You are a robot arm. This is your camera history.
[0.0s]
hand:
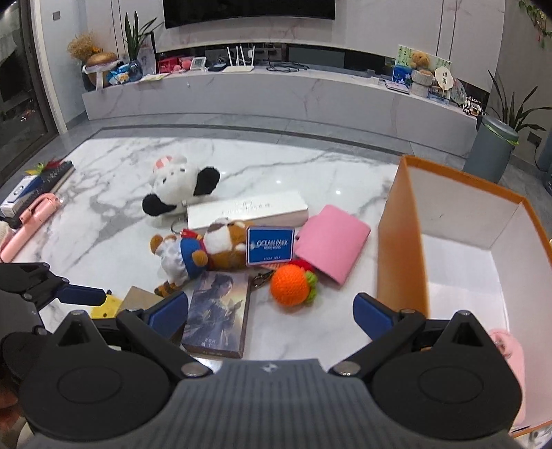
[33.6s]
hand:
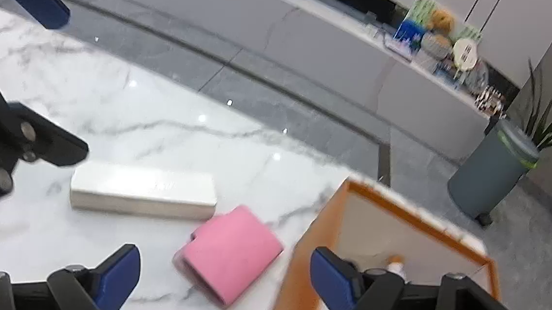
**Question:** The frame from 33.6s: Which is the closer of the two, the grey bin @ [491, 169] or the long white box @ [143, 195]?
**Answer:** the long white box

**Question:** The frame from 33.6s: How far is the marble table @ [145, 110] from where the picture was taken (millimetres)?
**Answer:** 498 millimeters

